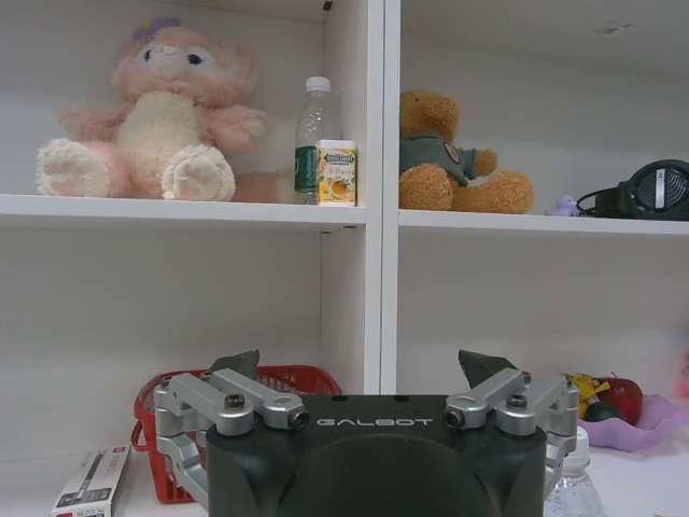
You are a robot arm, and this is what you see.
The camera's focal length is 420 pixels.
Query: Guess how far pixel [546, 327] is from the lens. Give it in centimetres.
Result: 79.9
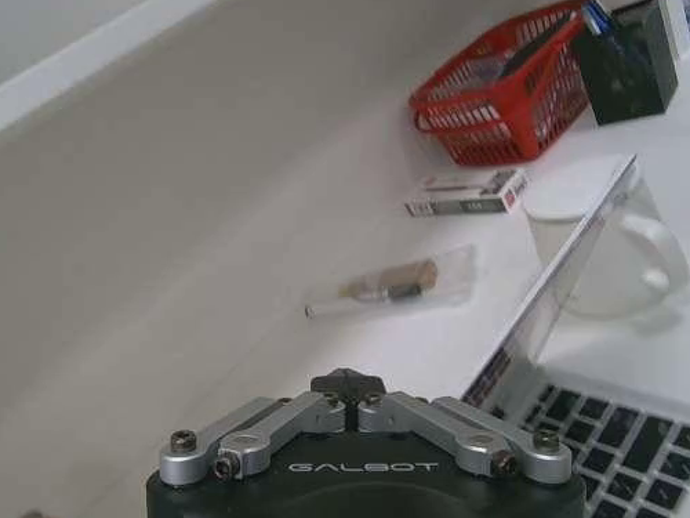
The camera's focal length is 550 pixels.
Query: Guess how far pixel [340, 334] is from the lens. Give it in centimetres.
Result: 57.4
